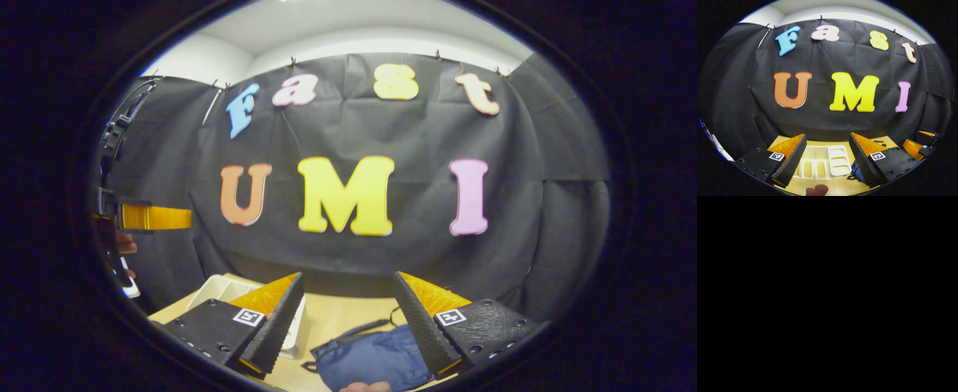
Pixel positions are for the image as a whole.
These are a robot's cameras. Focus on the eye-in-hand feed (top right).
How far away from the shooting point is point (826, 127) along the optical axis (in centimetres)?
60.4

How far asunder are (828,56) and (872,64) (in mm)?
316

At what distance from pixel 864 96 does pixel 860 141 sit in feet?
1.636

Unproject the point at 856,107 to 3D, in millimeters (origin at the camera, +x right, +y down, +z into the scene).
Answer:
(201, 73, 566)

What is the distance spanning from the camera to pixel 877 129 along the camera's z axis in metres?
0.613

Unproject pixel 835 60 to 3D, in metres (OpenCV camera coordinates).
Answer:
(0.052, -0.289, 0.527)

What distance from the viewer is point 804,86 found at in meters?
0.551

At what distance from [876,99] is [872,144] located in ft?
1.825

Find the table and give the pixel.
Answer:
[839,187]

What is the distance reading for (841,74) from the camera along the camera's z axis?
1.730 feet

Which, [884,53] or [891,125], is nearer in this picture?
[884,53]

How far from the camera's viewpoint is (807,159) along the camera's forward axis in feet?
1.235

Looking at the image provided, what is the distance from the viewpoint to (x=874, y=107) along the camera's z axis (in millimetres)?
567

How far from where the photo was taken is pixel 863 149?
0.078 meters

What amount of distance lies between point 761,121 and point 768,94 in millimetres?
318

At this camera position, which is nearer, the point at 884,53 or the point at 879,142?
the point at 884,53

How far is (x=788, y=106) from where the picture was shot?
573mm
